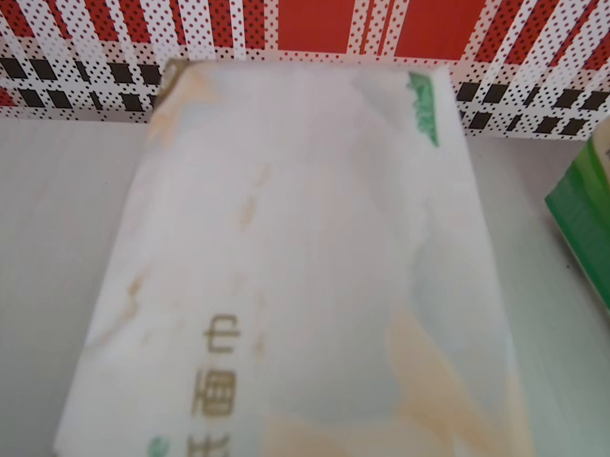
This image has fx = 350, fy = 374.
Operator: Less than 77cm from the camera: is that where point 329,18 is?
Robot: Yes.
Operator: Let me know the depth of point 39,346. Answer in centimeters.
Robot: Approx. 11.7cm.
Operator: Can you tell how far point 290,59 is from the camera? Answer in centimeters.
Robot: Approx. 36.0cm.
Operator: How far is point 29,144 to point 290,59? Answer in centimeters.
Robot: Approx. 25.3cm.
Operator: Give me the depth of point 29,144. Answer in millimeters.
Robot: Approx. 176mm.
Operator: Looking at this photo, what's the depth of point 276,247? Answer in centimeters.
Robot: Approx. 8.0cm.
